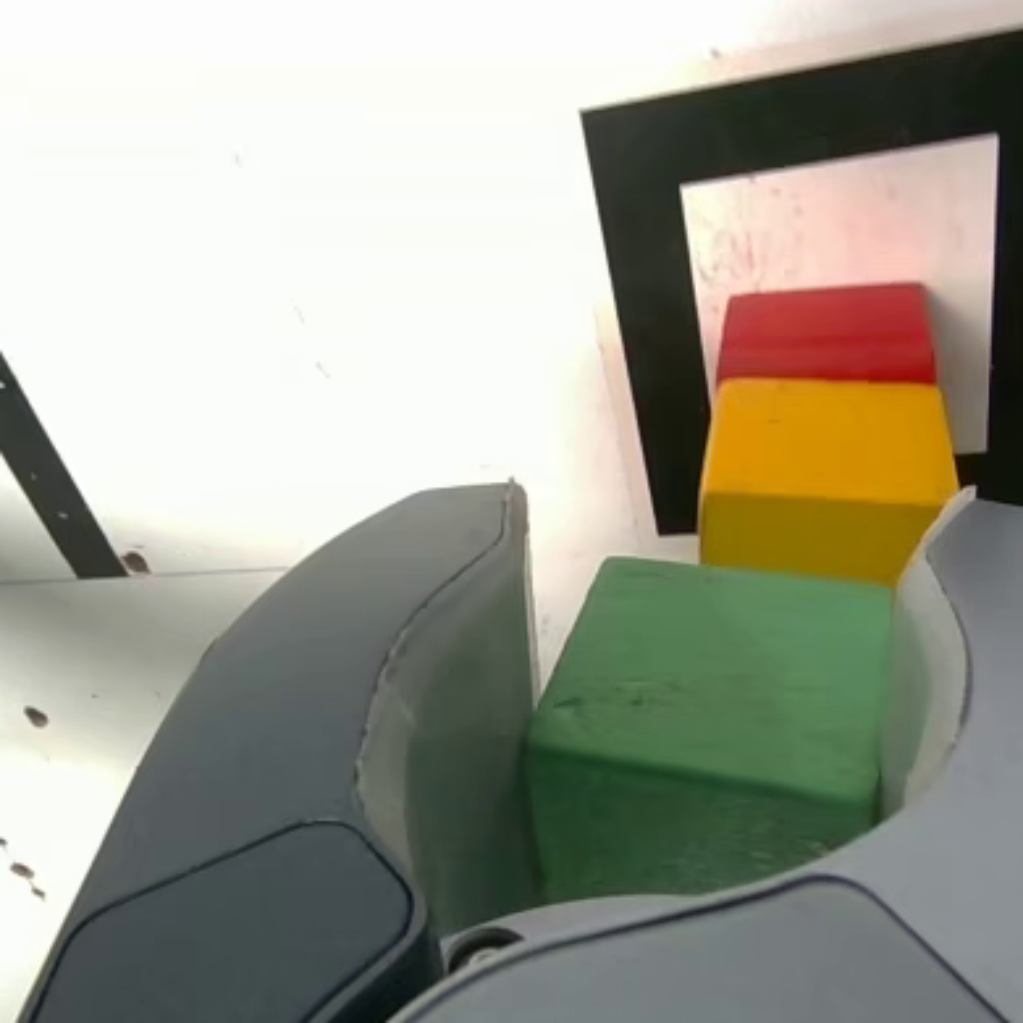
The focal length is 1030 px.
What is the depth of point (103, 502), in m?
0.305
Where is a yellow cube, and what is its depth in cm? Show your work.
Pixel: (827, 476)
Edges: (704, 475), (956, 486)
Size in pixels = √((956 − 704)² + (486 − 475)²) = 252 px
True size ≈ 3.9 cm
Depth = focal length × true size ÷ size in pixels = 1030 × 3.9 ÷ 252 = 15.9 cm
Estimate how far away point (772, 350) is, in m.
0.200
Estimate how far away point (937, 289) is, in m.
0.215
